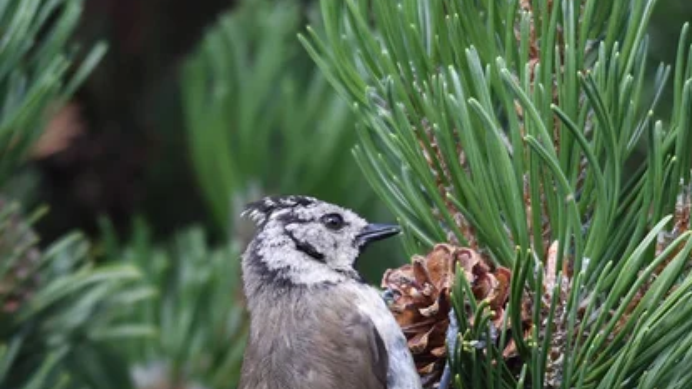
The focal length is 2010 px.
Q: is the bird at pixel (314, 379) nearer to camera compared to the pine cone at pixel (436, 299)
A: no
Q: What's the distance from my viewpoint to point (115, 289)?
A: ~57 cm
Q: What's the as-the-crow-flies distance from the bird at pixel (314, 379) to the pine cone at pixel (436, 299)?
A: ~12 cm
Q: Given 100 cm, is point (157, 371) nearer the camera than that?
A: yes
